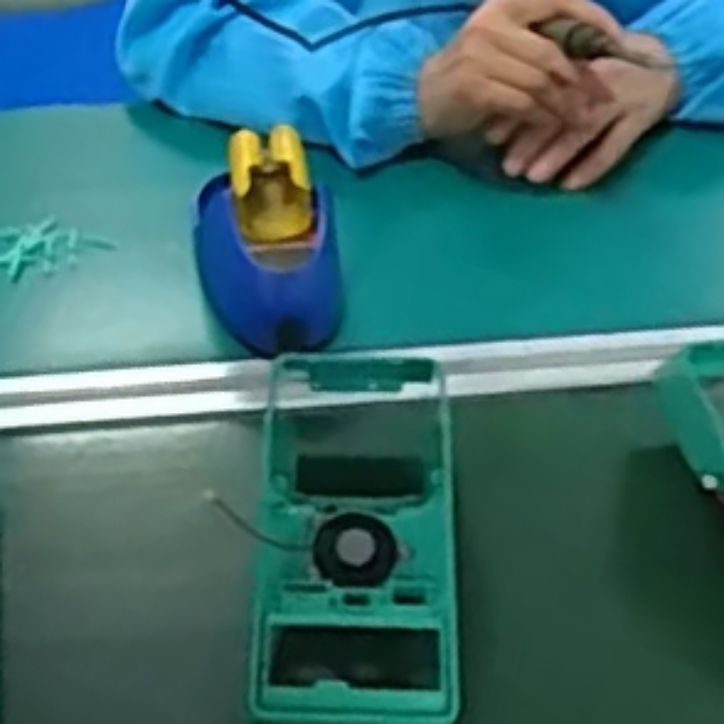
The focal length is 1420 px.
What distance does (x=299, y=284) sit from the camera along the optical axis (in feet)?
2.381

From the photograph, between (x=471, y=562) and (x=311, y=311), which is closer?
(x=471, y=562)

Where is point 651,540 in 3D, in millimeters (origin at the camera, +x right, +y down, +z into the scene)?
(128, 78, 649)

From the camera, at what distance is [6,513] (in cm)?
62.7

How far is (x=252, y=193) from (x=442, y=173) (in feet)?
0.601

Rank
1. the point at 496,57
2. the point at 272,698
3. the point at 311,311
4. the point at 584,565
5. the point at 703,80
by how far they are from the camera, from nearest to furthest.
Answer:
the point at 272,698 < the point at 584,565 < the point at 311,311 < the point at 496,57 < the point at 703,80

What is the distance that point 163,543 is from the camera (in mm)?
657

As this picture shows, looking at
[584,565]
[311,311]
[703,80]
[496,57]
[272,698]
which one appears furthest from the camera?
[703,80]

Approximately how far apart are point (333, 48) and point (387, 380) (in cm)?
28.2

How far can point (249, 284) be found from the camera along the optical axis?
0.723 m

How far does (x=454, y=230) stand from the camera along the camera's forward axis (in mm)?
852

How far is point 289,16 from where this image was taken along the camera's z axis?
0.923 m

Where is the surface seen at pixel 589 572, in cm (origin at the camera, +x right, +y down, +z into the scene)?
(9.8, 9.0, 63.4)

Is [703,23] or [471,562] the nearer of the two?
[471,562]

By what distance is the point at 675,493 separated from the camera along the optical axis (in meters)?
0.667

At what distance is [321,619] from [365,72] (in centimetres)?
40.4

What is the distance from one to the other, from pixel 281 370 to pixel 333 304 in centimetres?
9.3

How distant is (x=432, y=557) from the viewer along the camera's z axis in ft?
1.987

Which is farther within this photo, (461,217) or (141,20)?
(141,20)

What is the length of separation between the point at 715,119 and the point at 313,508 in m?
0.440

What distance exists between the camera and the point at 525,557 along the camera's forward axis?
2.100 feet

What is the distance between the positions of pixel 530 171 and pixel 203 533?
332 mm

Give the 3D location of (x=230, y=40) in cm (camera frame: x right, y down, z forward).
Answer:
(-8.6, -21.0, 91.0)
